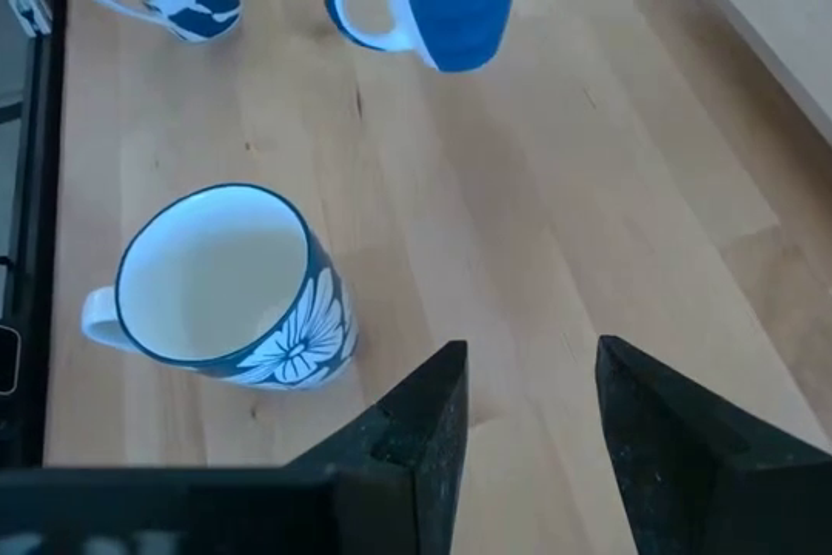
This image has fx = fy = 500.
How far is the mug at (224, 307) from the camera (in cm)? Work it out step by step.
Real size ≈ 8.4 cm
Endpoints: (205, 375), (260, 187)
Size in pixels = √((260 - 205)² + (375 - 187)²) = 196 px
Depth = focal length · real size / size in pixels = 500 · 8.4 / 196 = 21.4 cm
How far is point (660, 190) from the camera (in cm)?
33.4
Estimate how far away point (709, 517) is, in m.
0.065
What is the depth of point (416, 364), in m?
0.297
